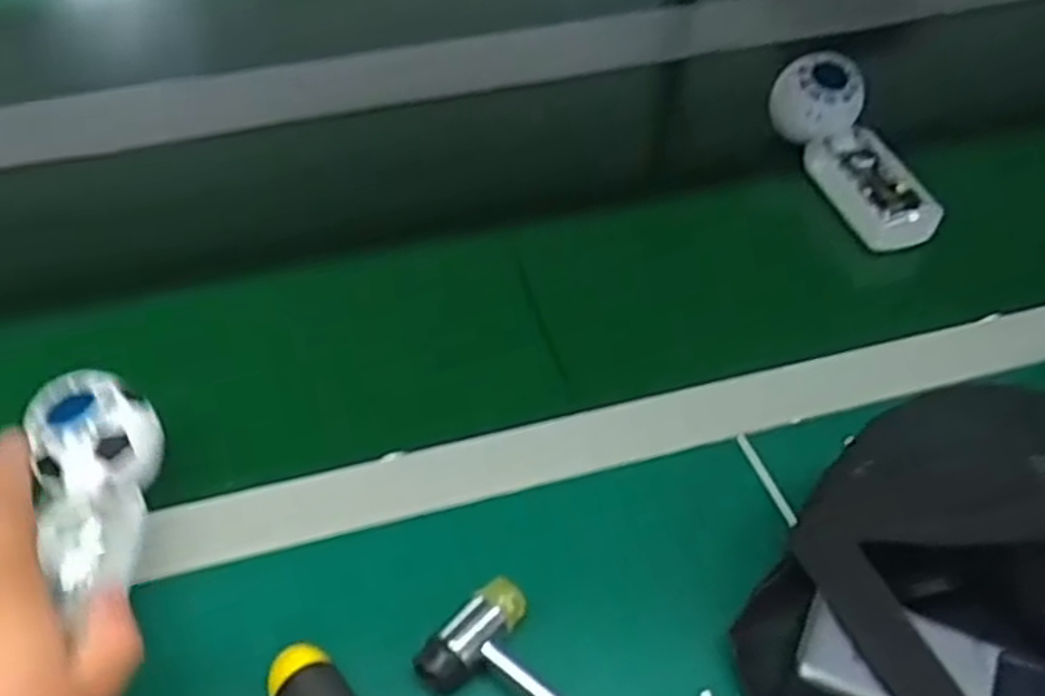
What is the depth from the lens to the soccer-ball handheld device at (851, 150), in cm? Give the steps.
Edges: (794, 60), (909, 249)
Real size across the line of sight ~ 16.0 cm
Apparent size = sqrt((909 - 794)**2 + (249 - 60)**2) = 221 px
Focal length ~ 930 px
Distance from the camera = focal length * real size / apparent size = 930 * 16.0 / 221 = 67.3 cm
